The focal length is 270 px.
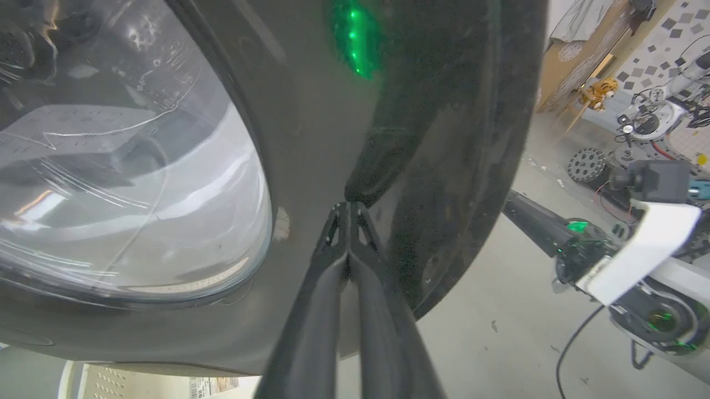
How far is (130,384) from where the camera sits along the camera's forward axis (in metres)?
0.403
